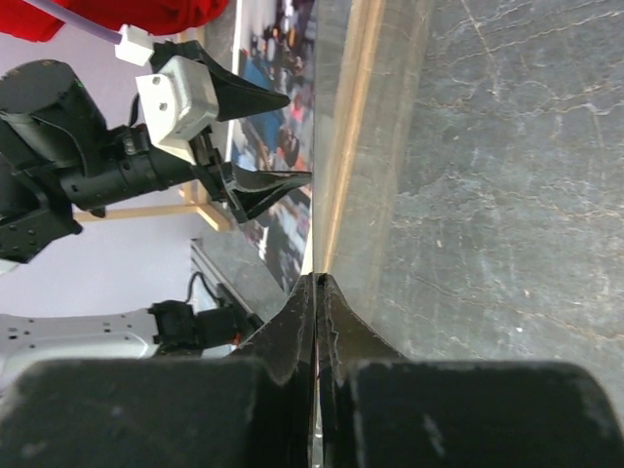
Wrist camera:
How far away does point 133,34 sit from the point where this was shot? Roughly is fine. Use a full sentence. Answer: The image puts point 133,34 at a depth of 28 centimetres.
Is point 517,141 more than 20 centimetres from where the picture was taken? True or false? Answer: true
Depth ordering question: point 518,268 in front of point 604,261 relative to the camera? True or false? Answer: false
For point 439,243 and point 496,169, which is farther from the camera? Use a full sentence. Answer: Of point 439,243 and point 496,169, the more remote from the camera is point 439,243.
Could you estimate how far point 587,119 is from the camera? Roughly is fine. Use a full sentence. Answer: The camera's distance to point 587,119 comes out to 21 centimetres.
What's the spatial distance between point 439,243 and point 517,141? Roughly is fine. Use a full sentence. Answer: Point 439,243 and point 517,141 are 9 centimetres apart.
